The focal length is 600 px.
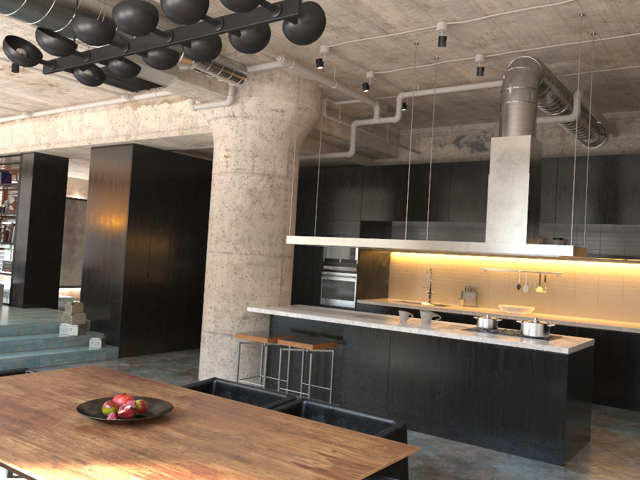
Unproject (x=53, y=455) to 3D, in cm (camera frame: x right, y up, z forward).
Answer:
(-100, -81, 229)

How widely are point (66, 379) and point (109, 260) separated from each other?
5356 millimetres

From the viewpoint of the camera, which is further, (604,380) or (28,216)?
(28,216)

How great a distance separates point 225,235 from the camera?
712 cm

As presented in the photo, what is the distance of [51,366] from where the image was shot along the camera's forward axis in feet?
25.0

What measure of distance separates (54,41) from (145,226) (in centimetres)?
601

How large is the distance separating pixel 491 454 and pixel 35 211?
8.18 meters

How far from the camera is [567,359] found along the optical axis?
486 cm

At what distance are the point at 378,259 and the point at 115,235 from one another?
13.3 ft

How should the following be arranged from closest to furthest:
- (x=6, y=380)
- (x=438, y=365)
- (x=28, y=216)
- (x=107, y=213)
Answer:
(x=6, y=380) → (x=438, y=365) → (x=107, y=213) → (x=28, y=216)

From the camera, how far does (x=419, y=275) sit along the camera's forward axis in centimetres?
981

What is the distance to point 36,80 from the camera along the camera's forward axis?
7928 millimetres

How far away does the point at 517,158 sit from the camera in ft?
18.0

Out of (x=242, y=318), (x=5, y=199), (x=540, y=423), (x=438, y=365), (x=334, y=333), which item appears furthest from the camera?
(x=5, y=199)

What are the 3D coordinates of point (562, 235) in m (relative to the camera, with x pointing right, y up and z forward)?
(3.44, 0.07, 8.55)

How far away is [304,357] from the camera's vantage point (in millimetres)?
6812

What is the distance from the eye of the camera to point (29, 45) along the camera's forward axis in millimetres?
3254

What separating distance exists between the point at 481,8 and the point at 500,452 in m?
3.81

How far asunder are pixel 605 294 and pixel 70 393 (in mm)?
7172

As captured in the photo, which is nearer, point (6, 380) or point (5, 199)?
point (6, 380)

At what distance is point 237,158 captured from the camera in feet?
23.3

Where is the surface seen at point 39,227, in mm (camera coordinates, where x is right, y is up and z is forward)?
(-4646, 215, 10055)
